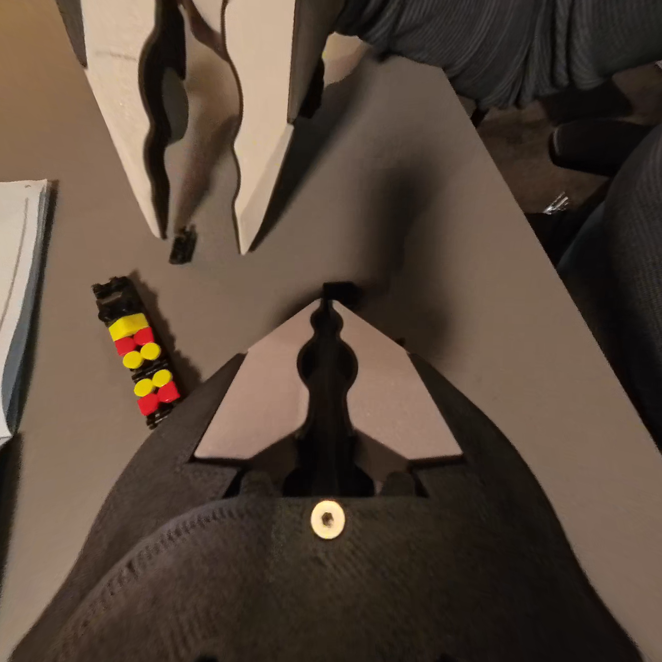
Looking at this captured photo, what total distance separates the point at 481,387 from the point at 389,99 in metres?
0.22

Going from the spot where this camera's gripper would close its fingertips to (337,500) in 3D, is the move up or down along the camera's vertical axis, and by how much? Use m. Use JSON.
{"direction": "down", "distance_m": 0.047}

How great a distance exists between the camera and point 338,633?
39 mm

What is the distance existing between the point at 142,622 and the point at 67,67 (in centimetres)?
29.3

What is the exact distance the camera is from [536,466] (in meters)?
0.15

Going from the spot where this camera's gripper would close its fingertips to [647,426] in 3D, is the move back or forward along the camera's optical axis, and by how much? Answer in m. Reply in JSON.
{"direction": "forward", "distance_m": 0.037}

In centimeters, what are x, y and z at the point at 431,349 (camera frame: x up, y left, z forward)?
(-1.1, -5.7, 15.8)

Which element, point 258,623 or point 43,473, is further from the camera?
point 43,473

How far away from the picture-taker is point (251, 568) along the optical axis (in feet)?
0.15

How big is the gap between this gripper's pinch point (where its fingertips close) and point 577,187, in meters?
1.52

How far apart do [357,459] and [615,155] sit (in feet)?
1.85

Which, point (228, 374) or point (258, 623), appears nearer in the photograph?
point (258, 623)

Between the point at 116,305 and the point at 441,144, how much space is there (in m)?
0.23

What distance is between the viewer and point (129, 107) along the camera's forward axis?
11.1 cm

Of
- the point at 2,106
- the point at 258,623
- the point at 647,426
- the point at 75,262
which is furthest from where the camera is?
the point at 647,426

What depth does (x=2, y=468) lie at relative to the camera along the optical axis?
0.12 metres

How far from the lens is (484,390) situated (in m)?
0.15

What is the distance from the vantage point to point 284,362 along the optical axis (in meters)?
0.09

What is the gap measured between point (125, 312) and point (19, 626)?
0.13 metres

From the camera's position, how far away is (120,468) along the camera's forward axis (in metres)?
0.12

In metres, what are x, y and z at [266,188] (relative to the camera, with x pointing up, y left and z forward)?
(0.067, 0.030, 0.131)

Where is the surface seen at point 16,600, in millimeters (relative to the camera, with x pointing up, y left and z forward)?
(-104, 122, 108)

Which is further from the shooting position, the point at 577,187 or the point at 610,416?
the point at 577,187

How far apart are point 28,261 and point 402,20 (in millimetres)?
276

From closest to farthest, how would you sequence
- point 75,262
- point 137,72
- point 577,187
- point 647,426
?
point 137,72 → point 75,262 → point 647,426 → point 577,187

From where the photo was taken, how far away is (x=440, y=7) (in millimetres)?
191

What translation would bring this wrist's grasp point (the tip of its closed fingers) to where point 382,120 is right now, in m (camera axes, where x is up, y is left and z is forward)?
(0.138, -0.038, 0.050)
